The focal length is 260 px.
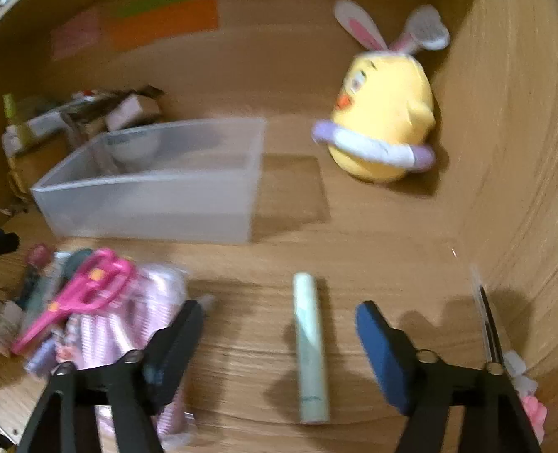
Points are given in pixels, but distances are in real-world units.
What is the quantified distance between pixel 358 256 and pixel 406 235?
68mm

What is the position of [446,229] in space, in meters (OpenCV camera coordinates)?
(0.194, 0.001, 0.252)

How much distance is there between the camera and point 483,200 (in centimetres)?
19.7

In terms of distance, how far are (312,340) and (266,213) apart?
15.5cm

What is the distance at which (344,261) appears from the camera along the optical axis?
216 mm

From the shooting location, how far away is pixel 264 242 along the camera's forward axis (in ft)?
0.773

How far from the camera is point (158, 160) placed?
339mm

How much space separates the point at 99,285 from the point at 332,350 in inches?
6.30

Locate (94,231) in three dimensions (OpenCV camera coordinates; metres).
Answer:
(-0.203, 0.002, 0.229)

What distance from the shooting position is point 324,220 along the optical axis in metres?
0.262

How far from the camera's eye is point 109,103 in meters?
0.328

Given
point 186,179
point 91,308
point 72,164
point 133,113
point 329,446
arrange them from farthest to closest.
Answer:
point 133,113
point 72,164
point 186,179
point 91,308
point 329,446

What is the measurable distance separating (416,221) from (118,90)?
533 millimetres

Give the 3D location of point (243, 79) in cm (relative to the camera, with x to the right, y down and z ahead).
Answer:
(-5.7, -24.1, 36.4)

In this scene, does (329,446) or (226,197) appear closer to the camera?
(329,446)

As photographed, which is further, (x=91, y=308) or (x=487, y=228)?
(x=487, y=228)

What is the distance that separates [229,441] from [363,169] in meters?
0.296

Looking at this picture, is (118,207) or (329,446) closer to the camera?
(329,446)

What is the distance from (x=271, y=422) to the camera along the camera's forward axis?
0.371ft

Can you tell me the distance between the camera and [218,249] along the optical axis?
0.746 feet

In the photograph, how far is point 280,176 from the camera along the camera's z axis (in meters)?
0.338

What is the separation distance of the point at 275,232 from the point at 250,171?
77 mm

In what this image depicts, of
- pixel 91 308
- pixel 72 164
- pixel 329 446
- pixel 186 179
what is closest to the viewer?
pixel 329 446
